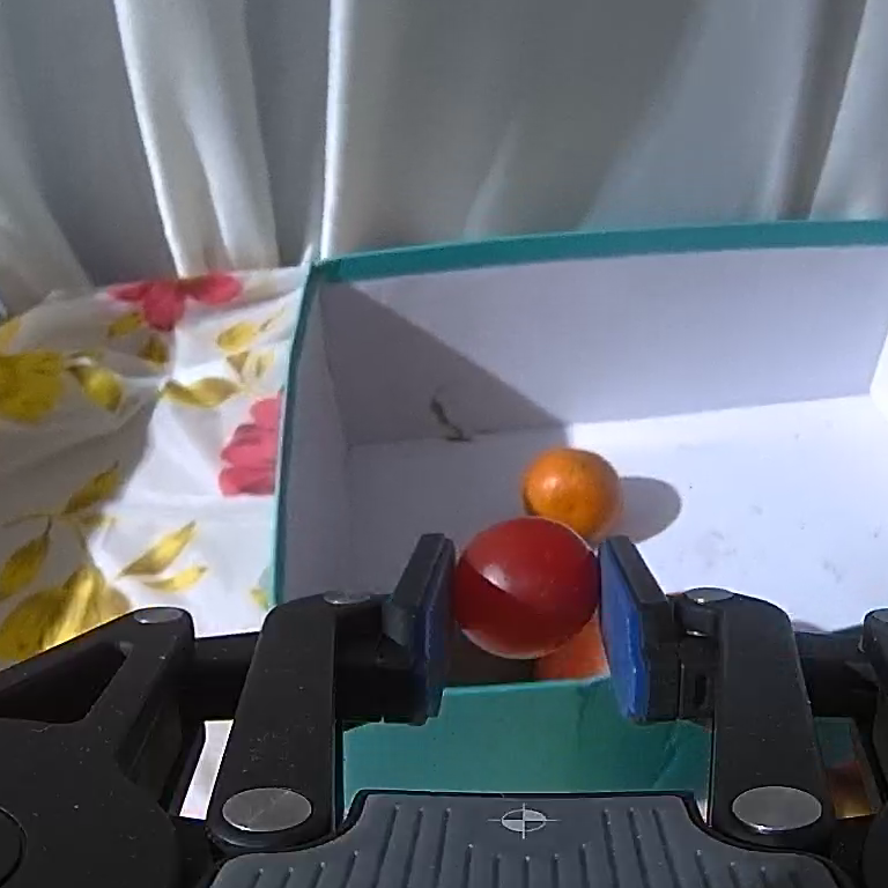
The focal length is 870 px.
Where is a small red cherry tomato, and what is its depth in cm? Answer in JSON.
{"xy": [527, 585], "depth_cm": 13.3}
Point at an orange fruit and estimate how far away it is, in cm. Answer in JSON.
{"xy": [572, 486], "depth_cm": 34.3}
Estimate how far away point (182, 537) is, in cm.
36.5
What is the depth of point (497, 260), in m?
0.363
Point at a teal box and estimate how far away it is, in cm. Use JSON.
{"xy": [791, 392], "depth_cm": 42.9}
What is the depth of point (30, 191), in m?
0.461
